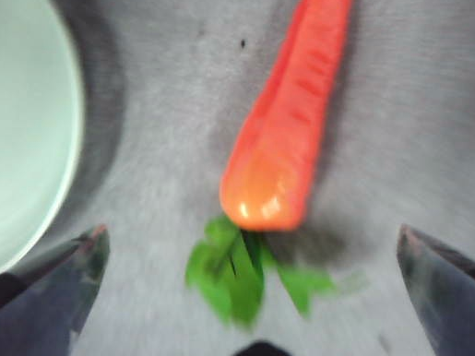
Prompt: teleop check: sideways distance from claw to the carrot near (290,110)? Give it in metres. Answer in JSON. Use signs: + is right.
Response: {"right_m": 0.016}

Prompt: Distance from the jaw tips to the carrot near (290,110) along the approach axis? Give it in metres. Answer in JSON.
Response: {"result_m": 0.069}

